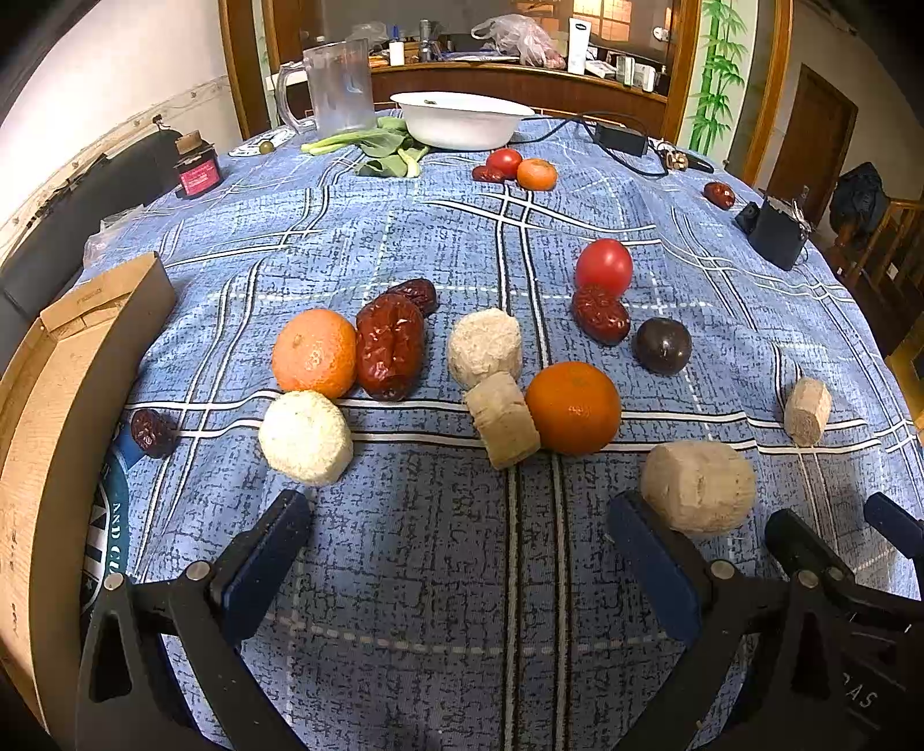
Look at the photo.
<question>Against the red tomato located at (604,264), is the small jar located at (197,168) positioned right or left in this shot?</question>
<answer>left</answer>
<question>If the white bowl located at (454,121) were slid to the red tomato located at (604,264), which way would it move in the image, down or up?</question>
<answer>down</answer>
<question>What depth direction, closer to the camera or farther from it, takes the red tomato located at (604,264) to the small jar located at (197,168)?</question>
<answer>farther</answer>
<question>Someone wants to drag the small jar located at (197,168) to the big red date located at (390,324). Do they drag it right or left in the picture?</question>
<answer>right</answer>
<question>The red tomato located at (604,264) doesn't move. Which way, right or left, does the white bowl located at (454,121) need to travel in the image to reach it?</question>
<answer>right</answer>
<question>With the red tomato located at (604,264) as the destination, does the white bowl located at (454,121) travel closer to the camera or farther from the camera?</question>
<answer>closer</answer>
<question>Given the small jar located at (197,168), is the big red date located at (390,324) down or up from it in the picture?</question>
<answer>down</answer>
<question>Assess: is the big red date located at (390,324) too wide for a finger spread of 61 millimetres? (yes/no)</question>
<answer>no</answer>
